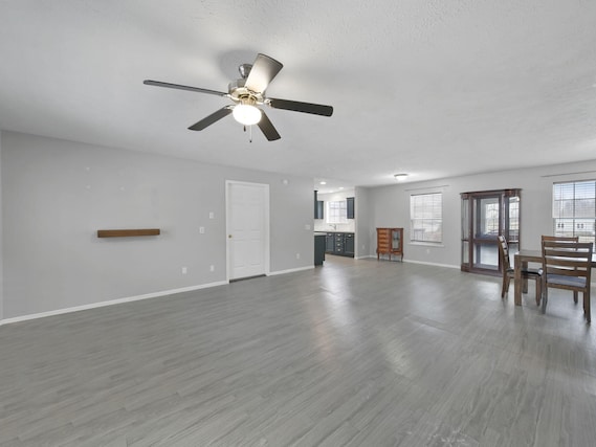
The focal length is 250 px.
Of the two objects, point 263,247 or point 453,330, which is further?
point 263,247

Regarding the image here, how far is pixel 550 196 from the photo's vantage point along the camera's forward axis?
4981mm

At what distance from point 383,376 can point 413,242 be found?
616cm

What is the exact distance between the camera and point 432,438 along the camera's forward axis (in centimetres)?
142

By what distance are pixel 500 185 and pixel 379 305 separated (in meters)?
4.46

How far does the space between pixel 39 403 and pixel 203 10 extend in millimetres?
2778

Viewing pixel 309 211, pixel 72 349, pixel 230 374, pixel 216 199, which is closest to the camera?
pixel 230 374

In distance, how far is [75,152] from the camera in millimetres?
3829

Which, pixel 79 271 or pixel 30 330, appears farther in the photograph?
pixel 79 271

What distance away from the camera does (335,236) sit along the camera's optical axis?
30.3ft

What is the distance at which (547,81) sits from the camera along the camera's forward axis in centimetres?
199

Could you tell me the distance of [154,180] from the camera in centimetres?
446

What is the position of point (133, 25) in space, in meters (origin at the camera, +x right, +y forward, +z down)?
(-0.96, 1.54, -1.16)

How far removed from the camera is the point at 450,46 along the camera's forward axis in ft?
5.33

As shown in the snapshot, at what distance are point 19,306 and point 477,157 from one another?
722 centimetres

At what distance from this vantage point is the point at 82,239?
12.7ft

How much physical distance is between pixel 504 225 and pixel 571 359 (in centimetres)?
419

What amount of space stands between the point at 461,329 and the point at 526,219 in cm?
418

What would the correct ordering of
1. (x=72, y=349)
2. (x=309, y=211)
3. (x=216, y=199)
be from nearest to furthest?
1. (x=72, y=349)
2. (x=216, y=199)
3. (x=309, y=211)

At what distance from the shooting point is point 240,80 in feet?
6.13

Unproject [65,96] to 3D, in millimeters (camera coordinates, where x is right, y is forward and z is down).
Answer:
(-2130, 2453, -1165)

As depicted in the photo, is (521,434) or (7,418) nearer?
(521,434)

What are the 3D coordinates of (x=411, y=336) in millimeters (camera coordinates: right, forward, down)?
(1221, 2669, 1215)
